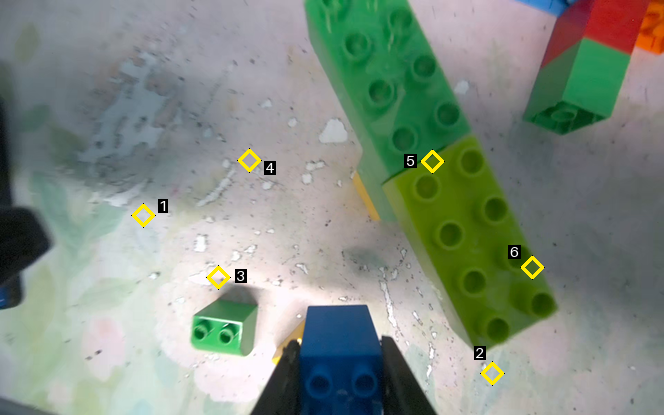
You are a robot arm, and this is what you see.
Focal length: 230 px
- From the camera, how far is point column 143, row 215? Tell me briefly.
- 7.0 inches from the camera.
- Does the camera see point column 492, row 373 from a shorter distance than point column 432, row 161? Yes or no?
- No
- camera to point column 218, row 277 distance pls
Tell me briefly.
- The camera is 6.9 inches from point column 218, row 277.
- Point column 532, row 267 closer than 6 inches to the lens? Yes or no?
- Yes
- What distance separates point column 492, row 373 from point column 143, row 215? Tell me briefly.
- Somewhere around 11.2 inches.
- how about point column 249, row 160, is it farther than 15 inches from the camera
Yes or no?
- No
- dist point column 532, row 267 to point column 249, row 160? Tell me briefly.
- Best guess: 6.8 inches.
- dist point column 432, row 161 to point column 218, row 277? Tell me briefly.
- It comes to 6.6 inches.
